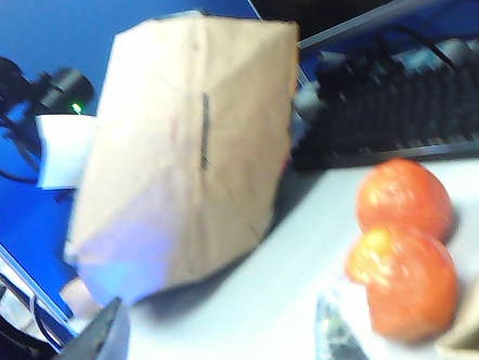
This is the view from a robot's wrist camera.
Input: Ignore everything else; how wide is the bag seen at x=189, y=155? (in millimetres) No need to be exact. Return JSON.
Output: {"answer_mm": 208}
Input: In the real world, how long is the bag seen at x=189, y=155? (in millimetres) No need to be exact. Return JSON.
Output: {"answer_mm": 294}
Input: Which has more distance from the camera: the fruit seen at x=401, y=192 or the bag seen at x=189, y=155? Return JSON.
Output: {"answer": "bag"}
